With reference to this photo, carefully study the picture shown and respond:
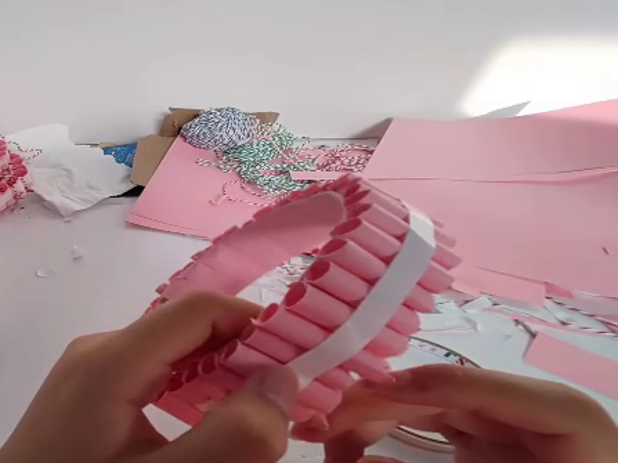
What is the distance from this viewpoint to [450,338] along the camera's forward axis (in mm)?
351

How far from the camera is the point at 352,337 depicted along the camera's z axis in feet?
0.423

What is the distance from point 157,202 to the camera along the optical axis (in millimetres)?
407

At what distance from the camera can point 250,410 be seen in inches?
4.09

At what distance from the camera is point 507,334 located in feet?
1.222

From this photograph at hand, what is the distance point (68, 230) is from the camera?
347mm

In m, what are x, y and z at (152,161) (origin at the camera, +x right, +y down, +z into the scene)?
(-0.152, -0.101, 0.466)

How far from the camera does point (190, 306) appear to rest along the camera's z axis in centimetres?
12.3

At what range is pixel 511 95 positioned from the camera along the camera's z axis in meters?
0.724

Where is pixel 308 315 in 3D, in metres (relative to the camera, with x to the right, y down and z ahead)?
(0.000, 0.028, 0.126)

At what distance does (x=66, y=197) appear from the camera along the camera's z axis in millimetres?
381
